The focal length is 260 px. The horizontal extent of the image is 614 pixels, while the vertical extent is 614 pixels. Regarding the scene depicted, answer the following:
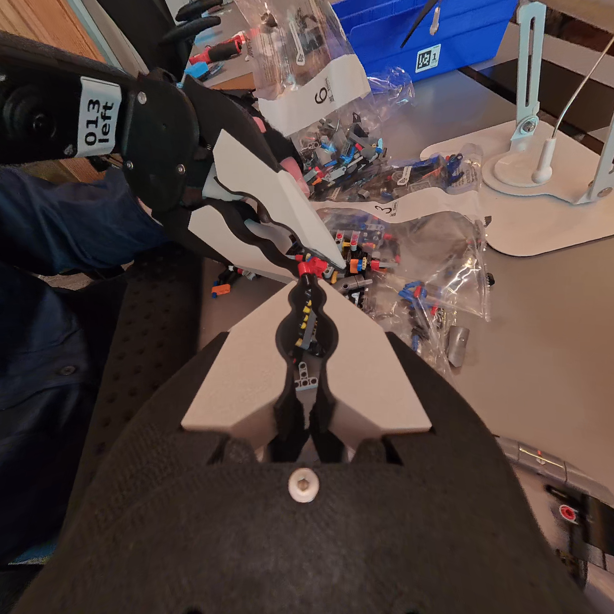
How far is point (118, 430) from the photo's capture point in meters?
0.224

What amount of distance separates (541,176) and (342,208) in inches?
6.64

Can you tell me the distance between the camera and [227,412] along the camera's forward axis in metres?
0.067

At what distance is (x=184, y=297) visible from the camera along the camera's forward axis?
0.975 feet

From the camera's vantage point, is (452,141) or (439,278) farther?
(452,141)

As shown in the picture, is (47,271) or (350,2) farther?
(350,2)

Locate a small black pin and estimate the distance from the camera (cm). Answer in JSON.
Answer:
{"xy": [307, 278], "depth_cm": 13.6}

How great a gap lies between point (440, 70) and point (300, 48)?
35.6cm

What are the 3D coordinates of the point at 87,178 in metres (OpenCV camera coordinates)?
(-0.547, -0.319, 0.642)

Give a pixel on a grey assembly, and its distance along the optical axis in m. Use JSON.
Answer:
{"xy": [531, 461], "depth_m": 0.163}

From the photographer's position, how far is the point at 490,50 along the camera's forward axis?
18.46 inches

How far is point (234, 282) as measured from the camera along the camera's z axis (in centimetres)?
31.9

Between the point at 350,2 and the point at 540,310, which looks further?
the point at 350,2

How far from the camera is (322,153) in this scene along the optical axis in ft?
1.102

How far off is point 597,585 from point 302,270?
22.4 centimetres

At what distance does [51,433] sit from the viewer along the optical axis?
0.834 feet

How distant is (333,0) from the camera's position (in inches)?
34.09

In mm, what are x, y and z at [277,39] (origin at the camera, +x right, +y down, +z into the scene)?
(-35, -317, 305)

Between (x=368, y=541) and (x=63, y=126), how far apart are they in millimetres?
196
